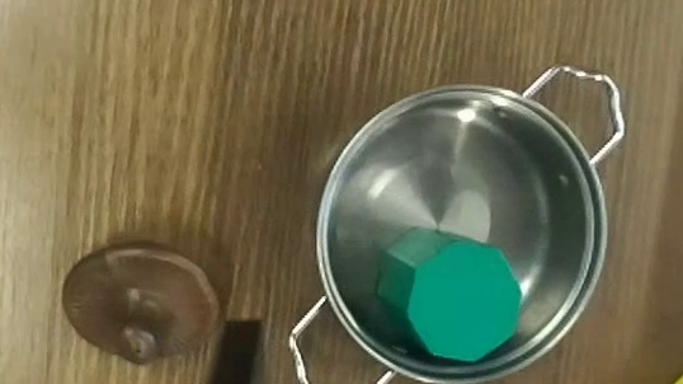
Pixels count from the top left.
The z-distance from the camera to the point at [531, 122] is 30.7 cm.
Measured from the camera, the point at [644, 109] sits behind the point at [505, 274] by 4.9 cm.
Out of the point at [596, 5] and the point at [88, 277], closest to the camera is the point at [88, 277].
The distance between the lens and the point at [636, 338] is 35.3 cm.
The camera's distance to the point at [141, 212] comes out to 31.4 cm.
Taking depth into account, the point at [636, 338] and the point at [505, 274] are 8.8 cm apart.
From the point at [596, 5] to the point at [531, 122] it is 6.2 cm.
